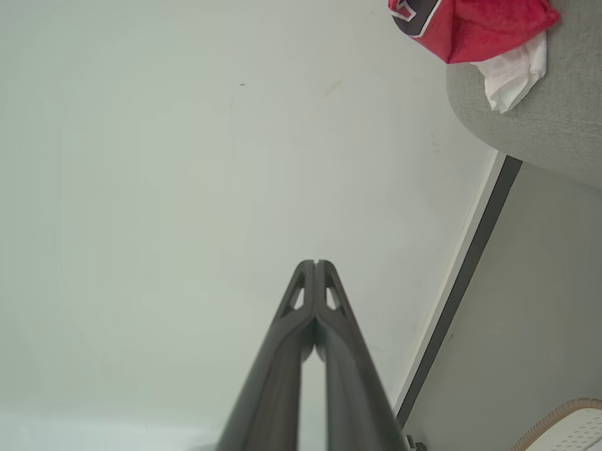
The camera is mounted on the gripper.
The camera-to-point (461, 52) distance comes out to 0.230m.
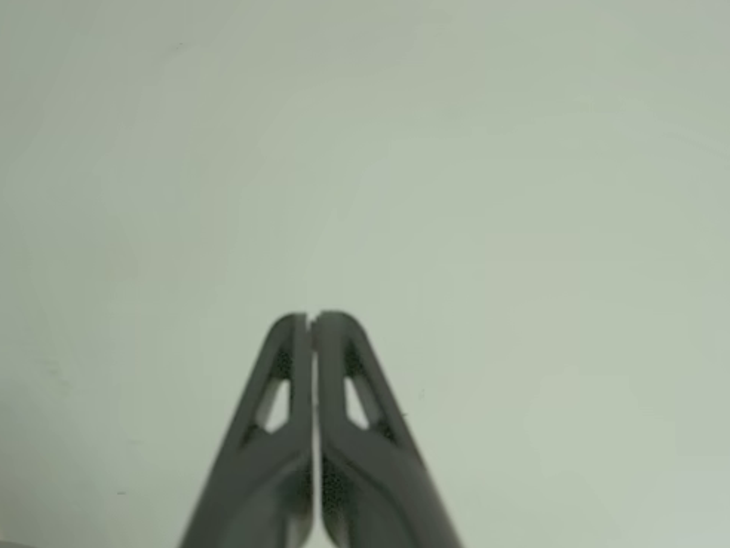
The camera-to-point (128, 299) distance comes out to 0.729m.
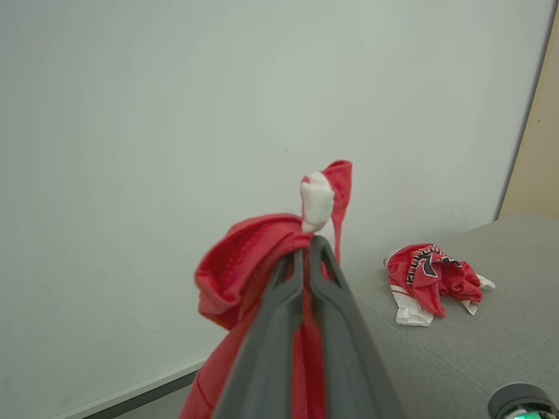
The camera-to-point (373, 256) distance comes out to 1.014m.
